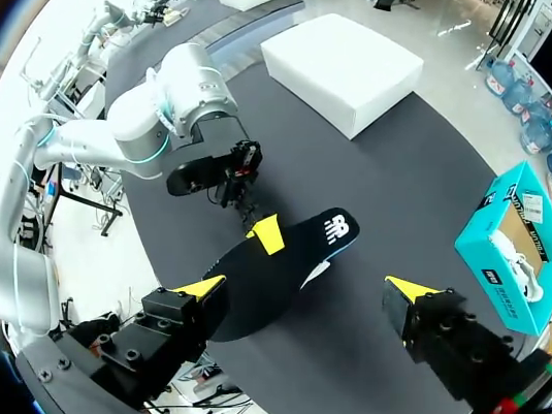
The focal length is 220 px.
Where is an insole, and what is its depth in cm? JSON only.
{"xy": [276, 273], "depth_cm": 22.2}
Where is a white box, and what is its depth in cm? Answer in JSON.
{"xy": [343, 61], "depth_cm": 46.2}
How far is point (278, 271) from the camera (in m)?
0.224
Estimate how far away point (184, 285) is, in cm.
49.3
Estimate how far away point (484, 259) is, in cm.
36.2
